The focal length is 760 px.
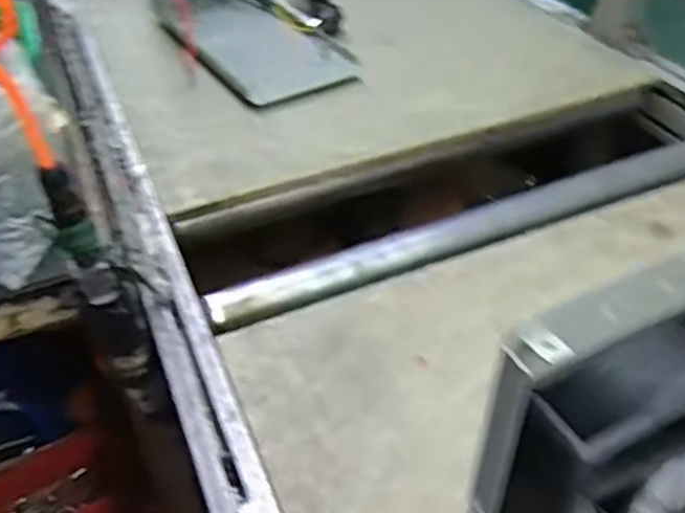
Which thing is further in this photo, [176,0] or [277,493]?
[176,0]

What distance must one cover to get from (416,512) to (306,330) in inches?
7.08

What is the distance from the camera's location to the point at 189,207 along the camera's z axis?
29.94 inches

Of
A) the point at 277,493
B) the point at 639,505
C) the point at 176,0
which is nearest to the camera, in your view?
the point at 639,505

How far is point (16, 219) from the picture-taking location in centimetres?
65.5

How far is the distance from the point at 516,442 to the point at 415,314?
1.094 feet

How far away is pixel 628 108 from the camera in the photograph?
3.079 feet

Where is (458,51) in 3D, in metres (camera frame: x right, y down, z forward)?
(0.151, -0.268, 0.976)

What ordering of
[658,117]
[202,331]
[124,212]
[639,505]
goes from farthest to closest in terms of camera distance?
1. [658,117]
2. [124,212]
3. [202,331]
4. [639,505]

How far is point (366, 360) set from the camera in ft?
1.95

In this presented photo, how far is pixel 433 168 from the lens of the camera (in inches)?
34.28

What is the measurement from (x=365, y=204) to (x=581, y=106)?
11.37 inches

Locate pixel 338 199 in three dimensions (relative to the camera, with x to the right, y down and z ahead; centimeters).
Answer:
(-0.4, -6.3, 83.3)

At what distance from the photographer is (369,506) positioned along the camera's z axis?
501mm

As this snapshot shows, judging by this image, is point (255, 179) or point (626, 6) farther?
point (626, 6)

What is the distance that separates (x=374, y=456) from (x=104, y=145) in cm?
50.3

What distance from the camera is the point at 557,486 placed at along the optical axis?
287 mm

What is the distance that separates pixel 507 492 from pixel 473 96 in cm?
67.5

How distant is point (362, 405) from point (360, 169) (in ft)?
1.05

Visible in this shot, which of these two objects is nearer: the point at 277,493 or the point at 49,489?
the point at 277,493

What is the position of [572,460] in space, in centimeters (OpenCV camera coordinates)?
(8.0, 7.0, 27.2)

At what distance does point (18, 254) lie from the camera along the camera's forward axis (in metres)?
0.67

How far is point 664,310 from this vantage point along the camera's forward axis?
31.6 centimetres
